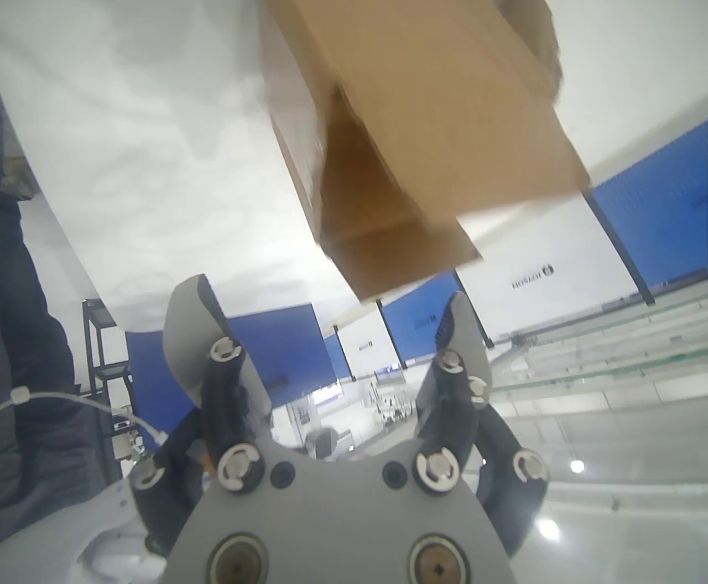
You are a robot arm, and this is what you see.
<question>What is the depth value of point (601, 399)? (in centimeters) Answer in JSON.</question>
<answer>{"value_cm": 392}</answer>
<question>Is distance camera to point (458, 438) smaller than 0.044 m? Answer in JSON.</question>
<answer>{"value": false}</answer>
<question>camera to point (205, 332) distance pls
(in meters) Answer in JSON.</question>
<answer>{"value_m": 0.09}</answer>
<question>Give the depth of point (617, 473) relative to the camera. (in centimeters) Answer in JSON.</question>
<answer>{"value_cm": 308}</answer>
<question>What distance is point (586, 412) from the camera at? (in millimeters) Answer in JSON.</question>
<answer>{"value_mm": 3951}</answer>
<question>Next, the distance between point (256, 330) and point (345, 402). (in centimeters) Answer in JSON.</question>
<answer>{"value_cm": 571}</answer>
